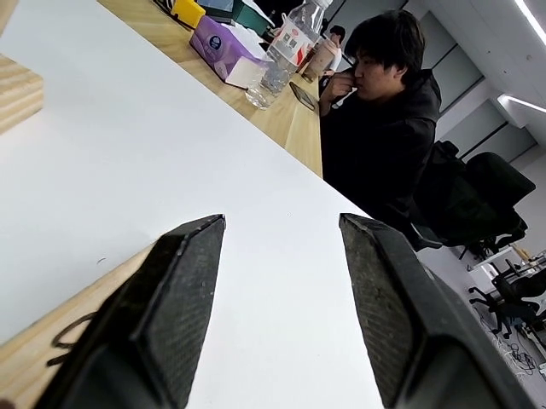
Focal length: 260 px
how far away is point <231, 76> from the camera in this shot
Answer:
approximately 474 mm
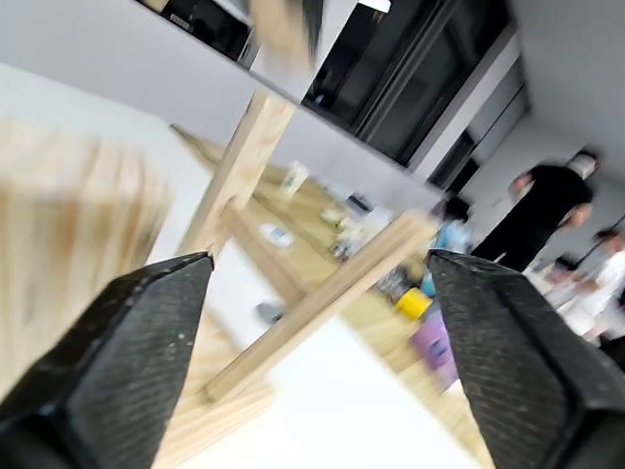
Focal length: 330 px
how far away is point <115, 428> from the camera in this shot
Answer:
approximately 59 mm
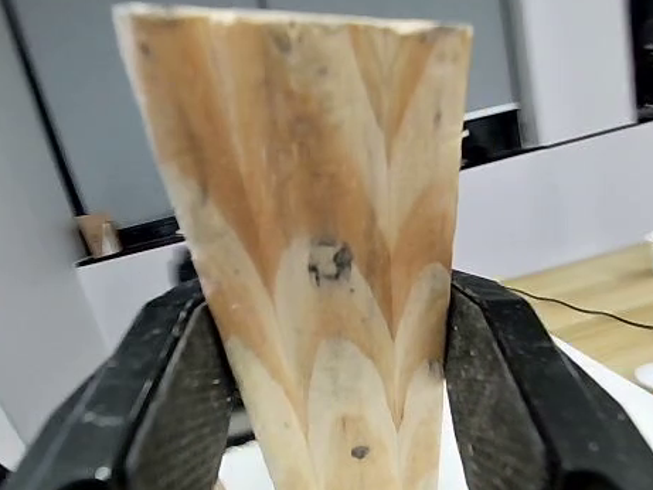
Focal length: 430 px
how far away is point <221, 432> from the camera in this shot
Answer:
approximately 75 mm
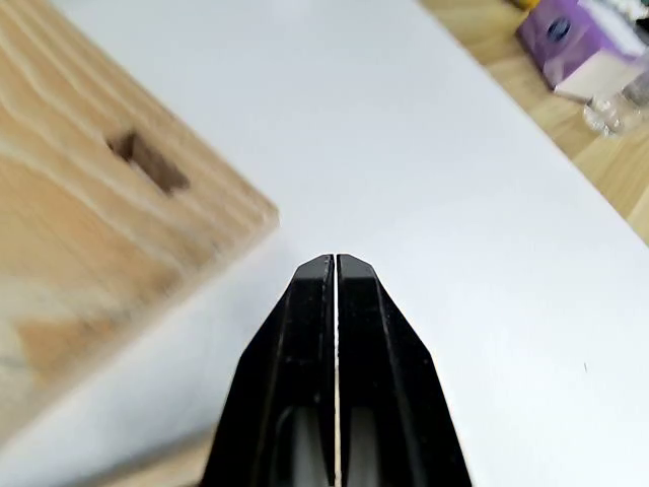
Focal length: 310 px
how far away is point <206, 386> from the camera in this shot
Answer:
approximately 124 mm
